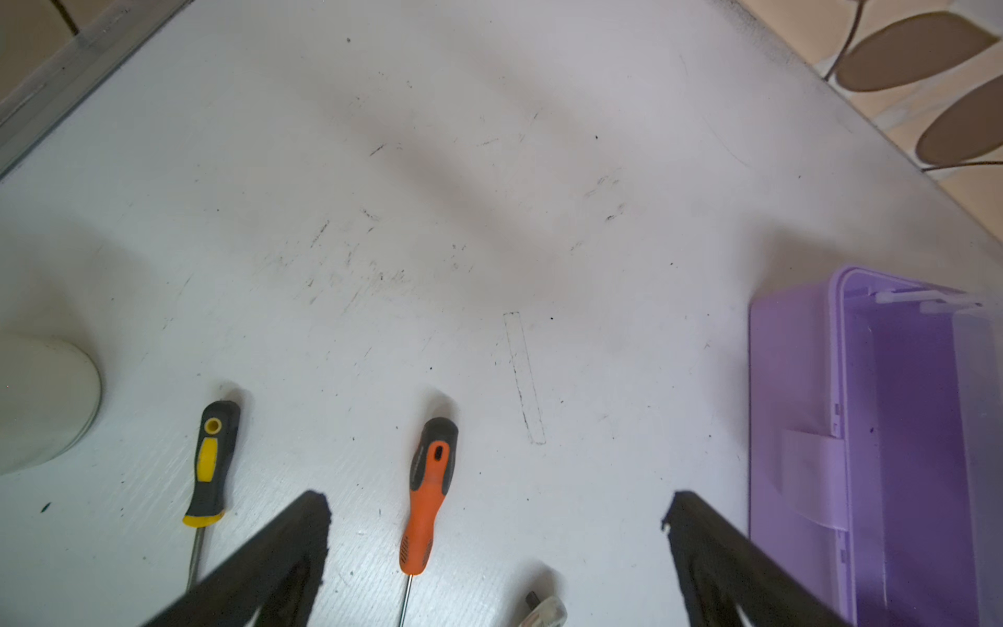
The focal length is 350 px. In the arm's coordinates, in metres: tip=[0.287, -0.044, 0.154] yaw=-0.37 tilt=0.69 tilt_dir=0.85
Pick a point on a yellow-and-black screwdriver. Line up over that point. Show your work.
Yellow-and-black screwdriver: at (221, 416)
Where the gripper would land: (440, 439)
Gap right in the picture ≈ -0.119 m
Gap up in the picture ≈ 0.016 m
Picture right, in the arm's axes = (cos(yaw), sin(yaw)) = (cos(-0.37), sin(-0.37)) = (0.932, -0.362)
Picture up, in the arm's axes = (-sin(yaw), cos(yaw)) = (0.362, 0.932)
Move = gap right * picture right + gap up * picture up = -0.119 * (0.932, -0.362) + 0.016 * (0.362, 0.932) = (-0.105, 0.058) m
Target = tip + move = (0.287, -0.044) + (-0.105, 0.058) = (0.182, 0.014) m
Distance to move = sqrt((-0.105)^2 + 0.058^2) = 0.120 m
Lined up to begin with (within 0.02 m)? 0.120 >= 0.02, so no
